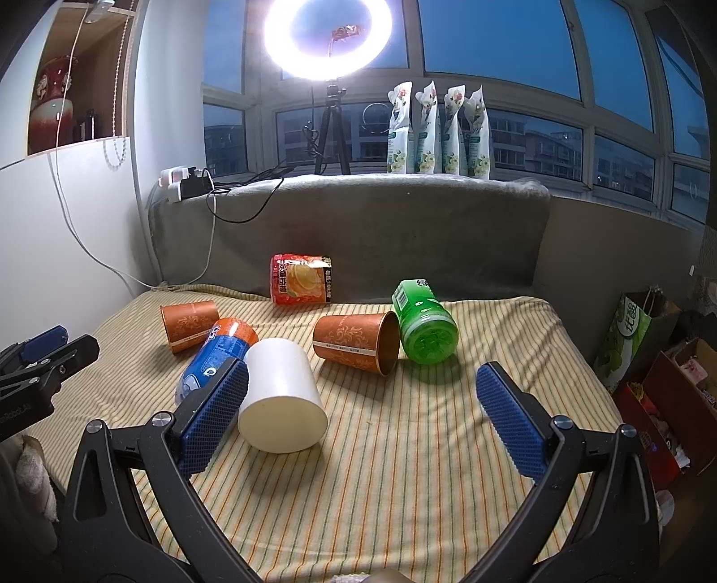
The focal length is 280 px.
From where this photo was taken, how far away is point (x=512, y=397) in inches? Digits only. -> 3.0
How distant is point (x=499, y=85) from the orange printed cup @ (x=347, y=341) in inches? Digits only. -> 50.3
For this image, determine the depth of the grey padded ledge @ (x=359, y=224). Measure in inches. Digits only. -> 17.9
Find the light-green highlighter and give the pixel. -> not in this picture
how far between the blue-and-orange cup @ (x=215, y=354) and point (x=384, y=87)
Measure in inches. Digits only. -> 46.7
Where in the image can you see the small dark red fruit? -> no small dark red fruit in view
